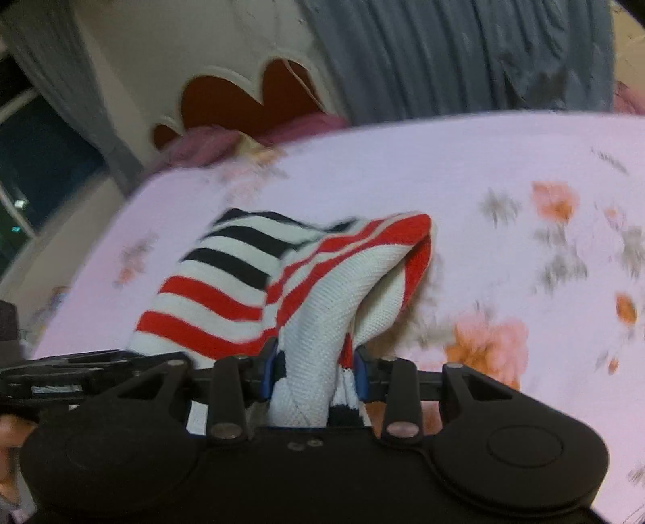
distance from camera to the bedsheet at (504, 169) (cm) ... 27.1
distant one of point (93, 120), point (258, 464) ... point (93, 120)
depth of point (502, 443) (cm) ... 4.6
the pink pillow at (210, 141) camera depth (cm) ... 132.3
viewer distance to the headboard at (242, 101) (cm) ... 149.9
